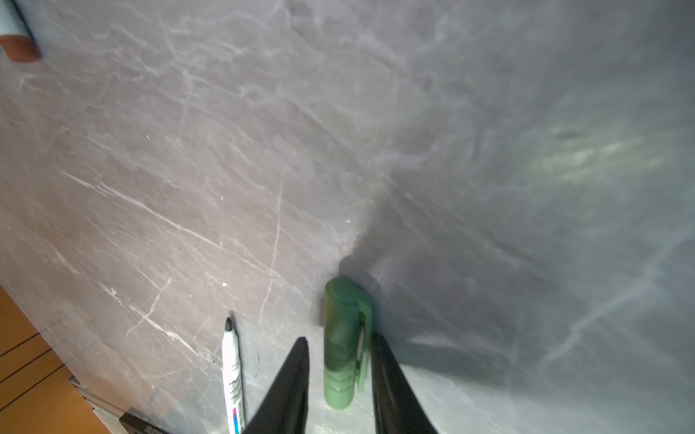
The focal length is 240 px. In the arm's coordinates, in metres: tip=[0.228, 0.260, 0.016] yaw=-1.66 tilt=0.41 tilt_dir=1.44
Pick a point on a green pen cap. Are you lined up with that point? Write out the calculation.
Green pen cap: pixel (342, 338)
Going straight down, the gripper lands at: (341, 350)
Error right in the image ≈ 0.002 m
Error up in the image ≈ 0.009 m
Image right, in the arm's axes = (cos(yaw), sin(yaw)) = (cos(-1.66), sin(-1.66)) = (-0.089, -0.996)
Image up, in the arm's axes = (-sin(yaw), cos(yaw)) = (0.996, -0.089)
Move = error right · image right + error up · image up = 0.002 · (-0.089, -0.996) + 0.009 · (0.996, -0.089) = (0.009, -0.003) m
New position = tip + move = (0.228, 0.260) + (0.009, -0.003) = (0.237, 0.257) m
Distance to move = √(0.009² + (-0.003)²) = 0.009 m
Lined up (within 0.02 m)? 0.009 < 0.02, so yes
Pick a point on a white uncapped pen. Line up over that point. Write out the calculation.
White uncapped pen: pixel (232, 375)
Going straight down, the gripper lands at: (341, 350)
Error right in the image ≈ -0.068 m
Error up in the image ≈ -0.057 m
Image right, in the arm's axes = (cos(yaw), sin(yaw)) = (cos(-1.66), sin(-1.66)) = (-0.089, -0.996)
Image up, in the arm's axes = (-sin(yaw), cos(yaw)) = (0.996, -0.089)
Move = error right · image right + error up · image up = -0.068 · (-0.089, -0.996) + (-0.057) · (0.996, -0.089) = (-0.051, 0.073) m
New position = tip + move = (0.228, 0.260) + (-0.051, 0.073) = (0.177, 0.333) m
Distance to move = √((-0.051)² + 0.073²) = 0.089 m
Lined up already (within 0.02 m)? 0.089 ≥ 0.02, so no
